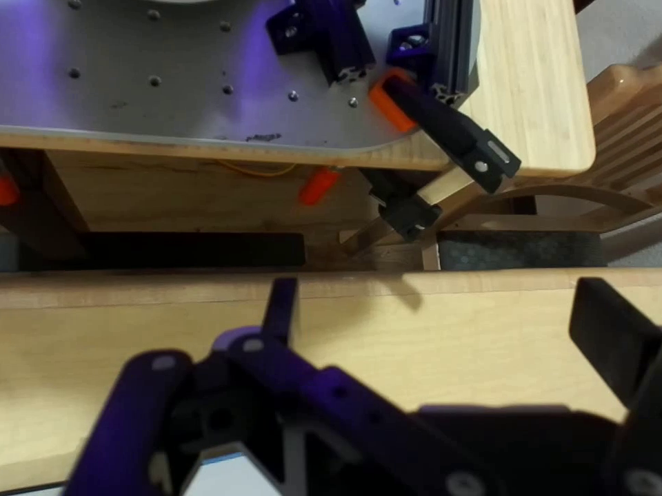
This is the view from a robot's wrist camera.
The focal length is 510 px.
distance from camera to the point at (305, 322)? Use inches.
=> 18.6 in
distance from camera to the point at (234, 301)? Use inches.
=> 17.8 in
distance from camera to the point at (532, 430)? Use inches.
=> 3.6 in
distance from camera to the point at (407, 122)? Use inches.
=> 13.0 in
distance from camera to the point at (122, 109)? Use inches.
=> 10.9 in
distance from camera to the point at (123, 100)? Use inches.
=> 10.9 in
